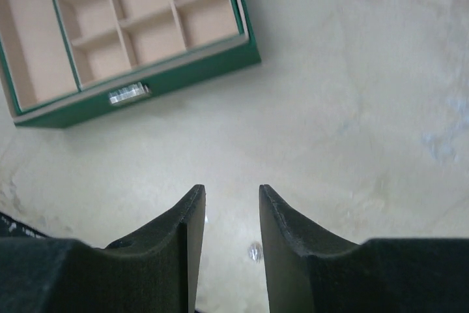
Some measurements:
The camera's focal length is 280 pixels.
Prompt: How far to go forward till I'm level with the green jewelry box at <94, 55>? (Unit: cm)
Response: 14.7 cm

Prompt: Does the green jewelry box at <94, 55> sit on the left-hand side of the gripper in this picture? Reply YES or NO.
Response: YES

